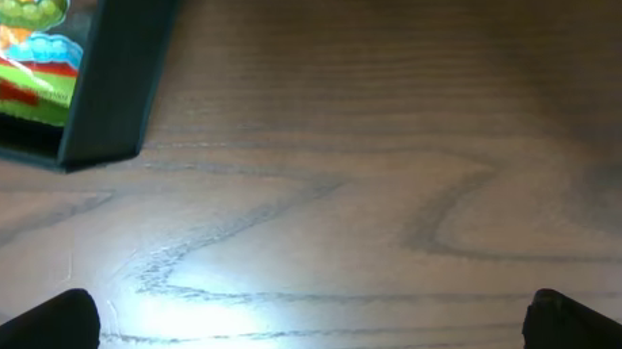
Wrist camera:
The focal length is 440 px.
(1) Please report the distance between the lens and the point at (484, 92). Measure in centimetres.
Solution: 23.3 centimetres
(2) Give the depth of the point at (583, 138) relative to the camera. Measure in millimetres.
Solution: 241 millimetres
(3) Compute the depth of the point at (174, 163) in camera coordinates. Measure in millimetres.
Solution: 220 millimetres
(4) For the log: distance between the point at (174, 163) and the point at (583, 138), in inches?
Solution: 8.7 inches
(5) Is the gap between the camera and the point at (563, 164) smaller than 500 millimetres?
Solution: Yes
